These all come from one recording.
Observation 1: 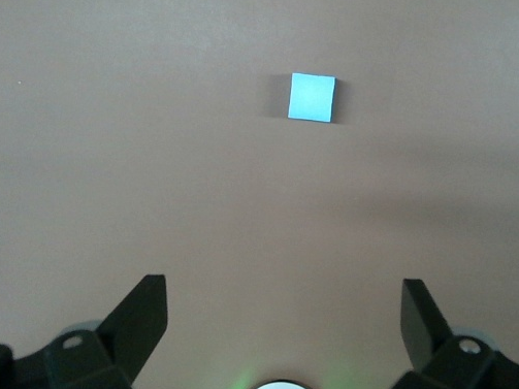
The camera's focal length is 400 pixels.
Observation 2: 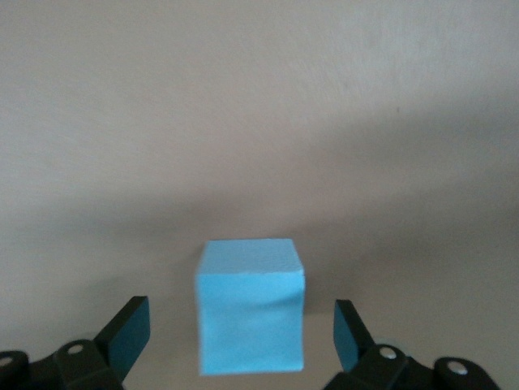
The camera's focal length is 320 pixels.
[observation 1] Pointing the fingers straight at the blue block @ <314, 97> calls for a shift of 1.6 centimetres right and 10.0 centimetres up.
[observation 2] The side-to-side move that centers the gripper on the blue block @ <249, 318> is 0.4 centimetres right.
